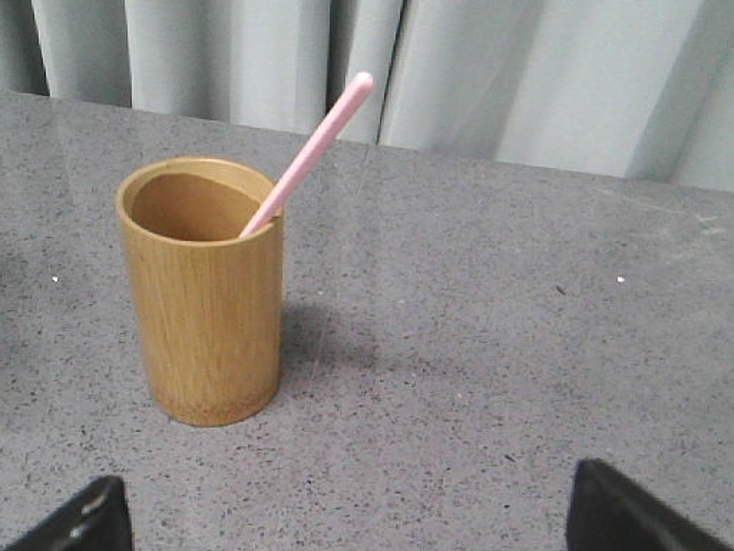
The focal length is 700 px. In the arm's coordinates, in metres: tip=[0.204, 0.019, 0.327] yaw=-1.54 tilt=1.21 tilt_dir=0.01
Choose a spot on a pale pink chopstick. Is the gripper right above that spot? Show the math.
Pale pink chopstick: pixel (306, 151)
Where the gripper would land: below the picture
Offset right in the picture ≈ -0.017 m
Offset up in the picture ≈ 0.213 m
Picture right, in the arm's axes = (cos(yaw), sin(yaw)) = (cos(-1.54), sin(-1.54)) = (0.031, -1.000)
Picture up, in the arm's axes = (-sin(yaw), cos(yaw)) = (1.000, 0.031)
Move = offset right × picture right + offset up × picture up = -0.017 × (0.031, -1.000) + 0.213 × (1.000, 0.031) = (0.212, 0.024) m
Goal = tip + move = (0.204, 0.019) + (0.212, 0.024) = (0.416, 0.043) m
Length of the move = √(0.212² + 0.024²) = 0.213 m
Lined up (within 0.02 m)? 0.213 ≥ 0.02, so no
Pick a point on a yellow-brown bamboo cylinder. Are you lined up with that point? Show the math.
Yellow-brown bamboo cylinder: pixel (202, 294)
Where the gripper would land: below the picture
Offset right in the picture ≈ -0.067 m
Offset up in the picture ≈ 0.197 m
Picture right, in the arm's axes = (cos(yaw), sin(yaw)) = (cos(-1.54), sin(-1.54)) = (0.031, -1.000)
Picture up, in the arm's axes = (-sin(yaw), cos(yaw)) = (1.000, 0.031)
Move = offset right × picture right + offset up × picture up = -0.067 × (0.031, -1.000) + 0.197 × (1.000, 0.031) = (0.195, 0.073) m
Goal = tip + move = (0.204, 0.019) + (0.195, 0.073) = (0.399, 0.092) m
Length of the move = √(0.195² + 0.073²) = 0.208 m
Lined up (within 0.02 m)? 0.208 ≥ 0.02, so no
